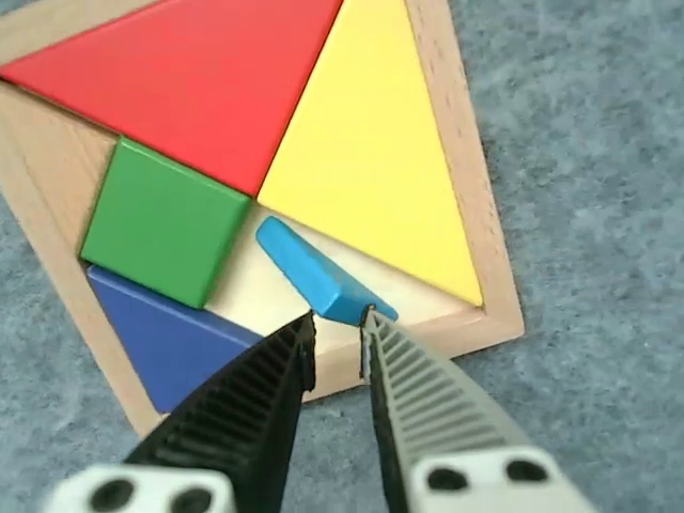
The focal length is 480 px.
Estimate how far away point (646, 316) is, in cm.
14.3
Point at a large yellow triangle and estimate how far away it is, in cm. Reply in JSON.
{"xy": [359, 171], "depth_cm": 12.2}
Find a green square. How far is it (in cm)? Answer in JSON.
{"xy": [165, 224], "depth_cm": 12.7}
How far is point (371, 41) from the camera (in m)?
0.11
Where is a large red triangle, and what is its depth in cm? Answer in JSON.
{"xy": [200, 79], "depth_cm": 11.6}
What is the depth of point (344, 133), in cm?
11.9
